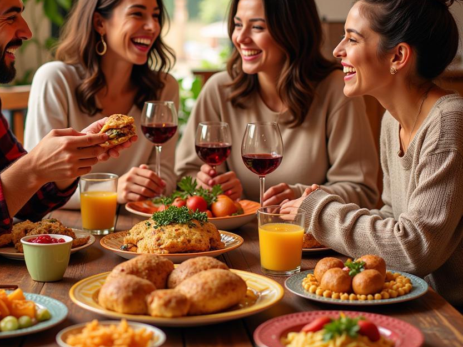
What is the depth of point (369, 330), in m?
1.133
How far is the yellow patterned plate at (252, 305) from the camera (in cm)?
131.1
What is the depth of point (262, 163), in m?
1.819
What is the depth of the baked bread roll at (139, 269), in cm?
131.5
